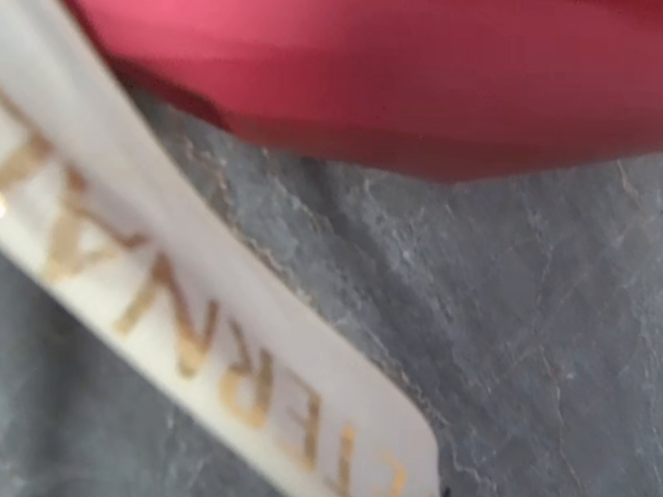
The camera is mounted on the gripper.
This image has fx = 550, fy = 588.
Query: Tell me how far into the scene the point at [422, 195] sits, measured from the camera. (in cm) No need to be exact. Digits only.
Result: 11
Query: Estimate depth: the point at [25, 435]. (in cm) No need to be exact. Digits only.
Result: 10
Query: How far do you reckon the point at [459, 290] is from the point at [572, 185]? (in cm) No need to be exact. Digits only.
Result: 4
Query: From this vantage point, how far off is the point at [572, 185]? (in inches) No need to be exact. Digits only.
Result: 5
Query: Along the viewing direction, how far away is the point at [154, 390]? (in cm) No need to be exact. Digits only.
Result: 10
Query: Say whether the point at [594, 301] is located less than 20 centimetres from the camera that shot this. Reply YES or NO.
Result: YES
